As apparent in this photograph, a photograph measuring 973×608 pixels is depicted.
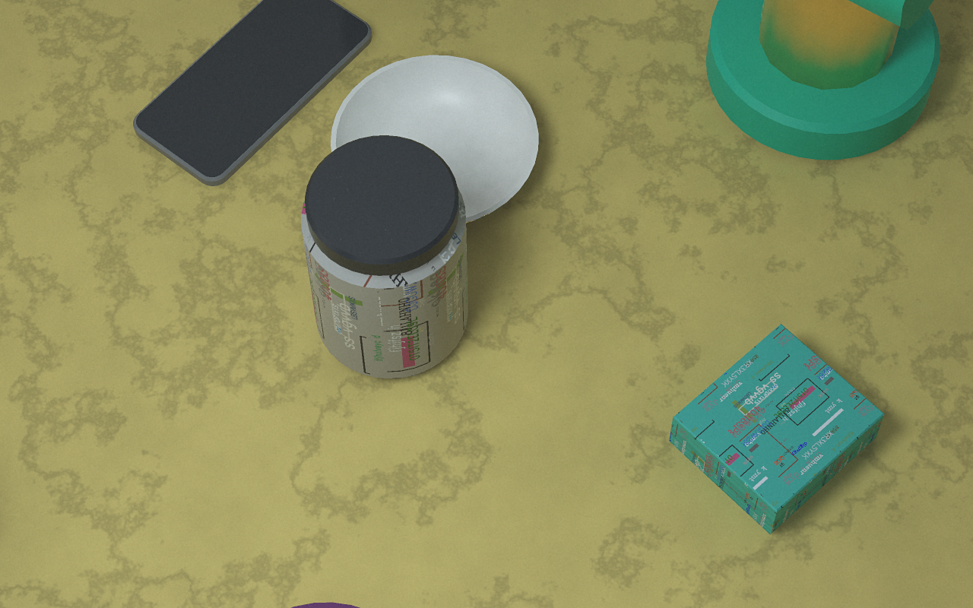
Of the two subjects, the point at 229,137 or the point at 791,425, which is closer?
the point at 791,425

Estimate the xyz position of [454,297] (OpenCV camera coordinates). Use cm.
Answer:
(-1.7, -0.3, 108.3)

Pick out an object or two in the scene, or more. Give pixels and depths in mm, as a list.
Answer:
- box (775,428): 1076 mm
- jar (386,256): 1020 mm

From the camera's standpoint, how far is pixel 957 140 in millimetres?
1205

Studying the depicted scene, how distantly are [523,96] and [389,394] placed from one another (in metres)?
0.20

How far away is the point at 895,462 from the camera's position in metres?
1.10

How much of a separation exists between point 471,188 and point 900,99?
0.835 feet

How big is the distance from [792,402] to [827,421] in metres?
0.02

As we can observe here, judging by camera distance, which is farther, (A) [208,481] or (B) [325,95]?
(B) [325,95]

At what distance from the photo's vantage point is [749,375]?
1092 mm

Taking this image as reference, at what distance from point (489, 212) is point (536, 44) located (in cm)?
14.4

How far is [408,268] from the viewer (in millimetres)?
1029

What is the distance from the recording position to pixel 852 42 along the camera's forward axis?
1143mm

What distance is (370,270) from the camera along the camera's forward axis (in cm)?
102.6

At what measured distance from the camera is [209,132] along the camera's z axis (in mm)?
1200

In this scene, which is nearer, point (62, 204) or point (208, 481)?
point (208, 481)

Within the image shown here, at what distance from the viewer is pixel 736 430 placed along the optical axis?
1076 millimetres

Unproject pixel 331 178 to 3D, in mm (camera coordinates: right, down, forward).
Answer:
(-80, -65, 1044)
